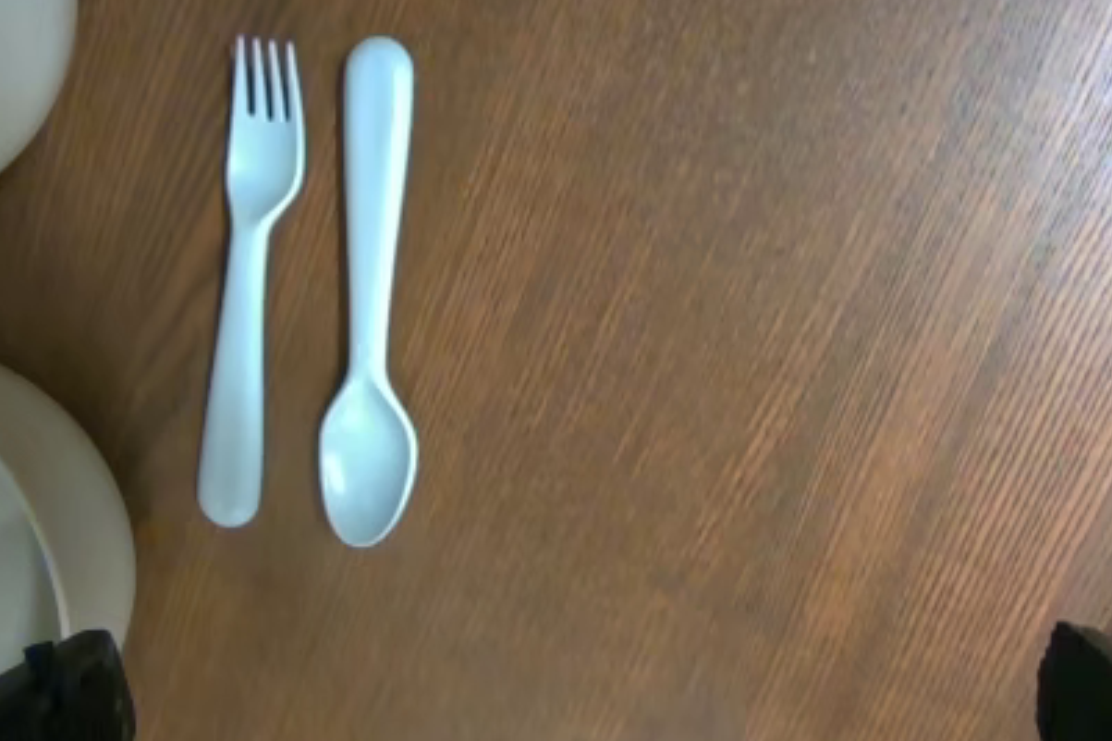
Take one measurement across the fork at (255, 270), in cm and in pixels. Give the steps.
Physical size ~ 16.2 cm
Edge pixels: (233, 526), (275, 42)
Size in the image = sqrt((275 - 233)**2 + (526 - 42)**2) = 486 px
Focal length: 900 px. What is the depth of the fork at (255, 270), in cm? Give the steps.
Depth = focal length * physical size / size in the image = 900 * 16.2 / 486 = 30.0 cm
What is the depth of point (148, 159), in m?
0.299
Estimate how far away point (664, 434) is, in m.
0.290
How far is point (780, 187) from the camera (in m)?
0.274
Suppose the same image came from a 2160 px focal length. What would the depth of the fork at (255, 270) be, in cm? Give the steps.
Depth = focal length * physical size / size in the image = 2160 * 16.2 / 486 = 72.0 cm
